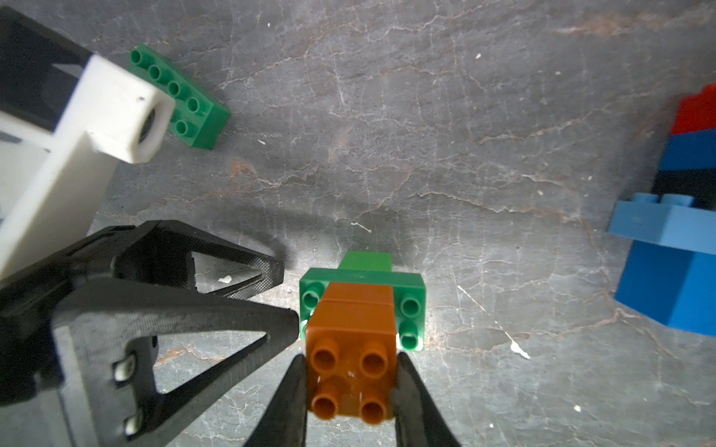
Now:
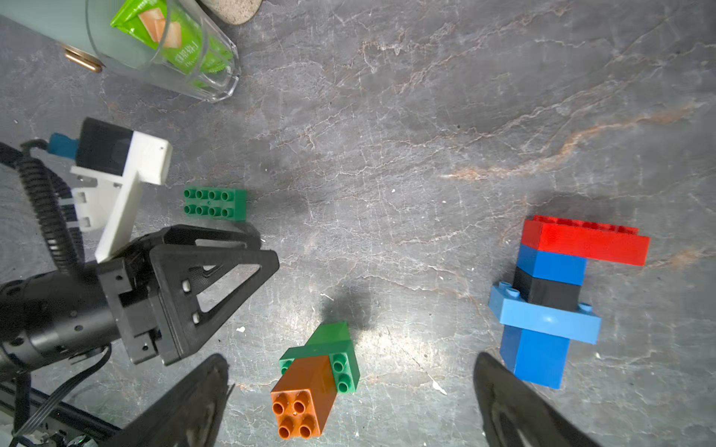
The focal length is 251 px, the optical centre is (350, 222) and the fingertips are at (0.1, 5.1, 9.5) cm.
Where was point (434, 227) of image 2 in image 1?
[538, 114]
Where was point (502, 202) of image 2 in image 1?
[649, 71]
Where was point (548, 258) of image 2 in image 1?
out of view
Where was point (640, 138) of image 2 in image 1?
out of view
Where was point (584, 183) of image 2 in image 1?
out of view
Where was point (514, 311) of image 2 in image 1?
[688, 225]
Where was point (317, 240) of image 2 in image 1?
[350, 140]
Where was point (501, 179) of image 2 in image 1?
[654, 34]
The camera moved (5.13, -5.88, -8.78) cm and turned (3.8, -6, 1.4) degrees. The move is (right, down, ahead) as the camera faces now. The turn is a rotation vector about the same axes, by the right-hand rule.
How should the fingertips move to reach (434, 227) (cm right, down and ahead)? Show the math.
Same point in image 1: (538, 114)
Lens distortion: small
With the camera's turn undone = (538, 114) rotated by (-3.8, 6, -1.4) degrees = (574, 120)
Parallax in x = 574 - 434 = 140 px
Pixels from centre = 574 - 350 = 224 px
Depth = (focal length * move right - pixels from centre * move ahead) / parallax = (251 * 5.13 - 224 * (-8.78)) / 140 = (1287.63 - (-1966.72)) / 140 = 3254.35 / 140 = 23.2 cm
Right of the camera = (x - centre x) * depth / focal length = (434 - 350) * 23.2 / 251 = 7.8 cm
Down from the camera = (y - centre y) * depth / focal length = (227 - 222) * 23.2 / 251 = 0.5 cm
From the fingertips = (right, down, depth) - fingertips = (7.8, 0.5, 23.2) - (0.1, 5.1, 9.5) = (7.7, -4.6, 13.7) cm
Is that point where the fingertips would close? no
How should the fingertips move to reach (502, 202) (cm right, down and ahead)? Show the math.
Same point in image 1: (649, 71)
Lens distortion: small
With the camera's turn undone = (649, 71) rotated by (-3.8, 6, -1.4) degrees = (702, 65)
Parallax in x = 702 - 502 = 200 px
Pixels from centre = 702 - 350 = 352 px
Depth = (focal length * move right - pixels from centre * move ahead) / parallax = (251 * 5.13 - 352 * (-8.78)) / 200 = (1287.63 - (-3090.56)) / 200 = 4378.19 / 200 = 21.9 cm
Right of the camera = (x - centre x) * depth / focal length = (502 - 350) * 21.9 / 251 = 13.3 cm
Down from the camera = (y - centre y) * depth / focal length = (202 - 222) * 21.9 / 251 = -1.7 cm
From the fingertips = (right, down, depth) - fingertips = (13.3, -1.7, 21.9) - (0.1, 5.1, 9.5) = (13.2, -6.8, 12.4) cm
Is that point where the fingertips would close? no
